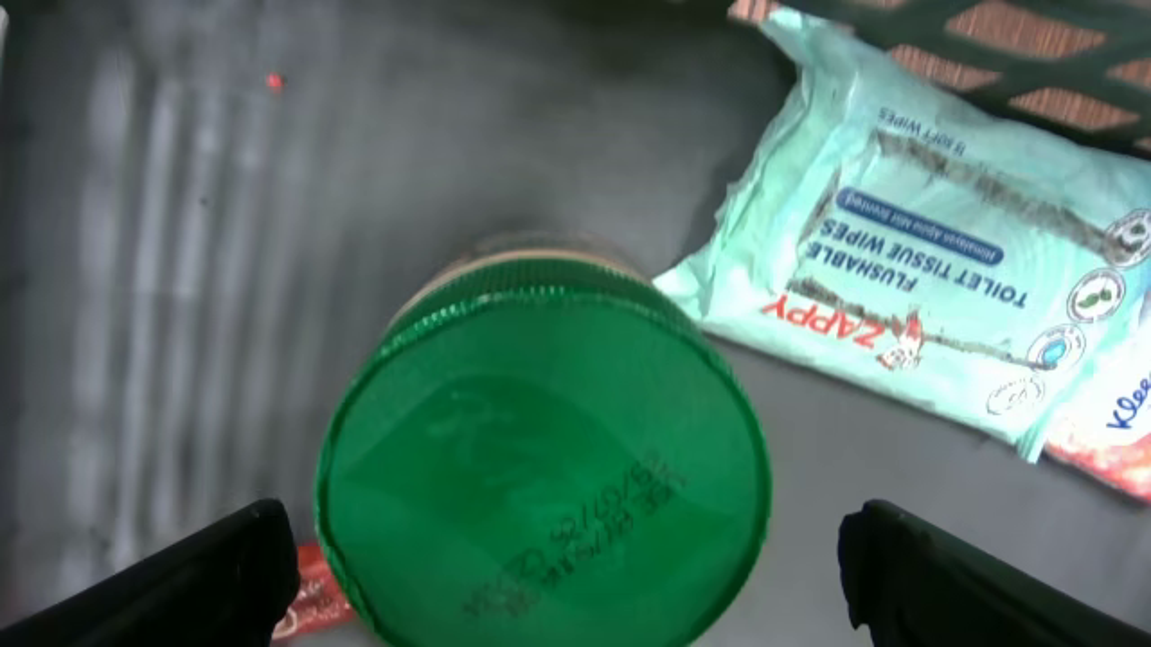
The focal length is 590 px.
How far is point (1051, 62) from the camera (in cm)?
11.2
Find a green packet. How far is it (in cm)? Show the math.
Location: (921, 259)
Opposite edges: (861, 386), (977, 111)
Span in pixels = √((977 - 861)² + (386 - 111)²) = 298 px
Physical span ≈ 6.9 cm
Distance = focal length · physical span / span in pixels = 590 · 6.9 / 298 = 13.7 cm
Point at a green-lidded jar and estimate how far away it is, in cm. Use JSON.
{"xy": [545, 475], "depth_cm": 7.6}
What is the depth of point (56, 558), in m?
0.165
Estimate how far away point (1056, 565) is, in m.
0.193
